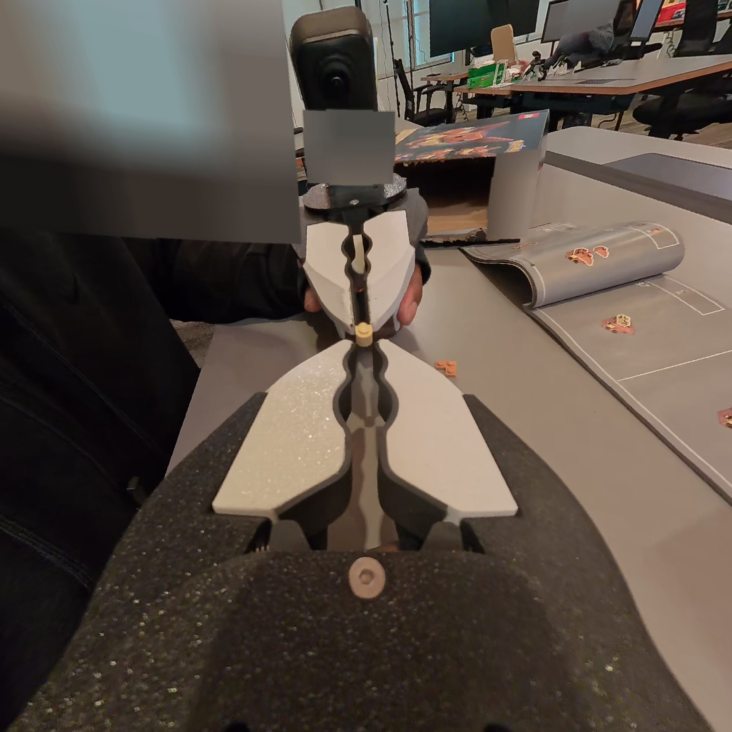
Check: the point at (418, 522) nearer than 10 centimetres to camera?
Yes.

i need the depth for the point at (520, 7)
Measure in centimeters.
437.2 centimetres.

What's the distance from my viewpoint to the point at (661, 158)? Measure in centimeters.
47.6 centimetres.

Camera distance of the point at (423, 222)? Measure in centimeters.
18.2 centimetres.

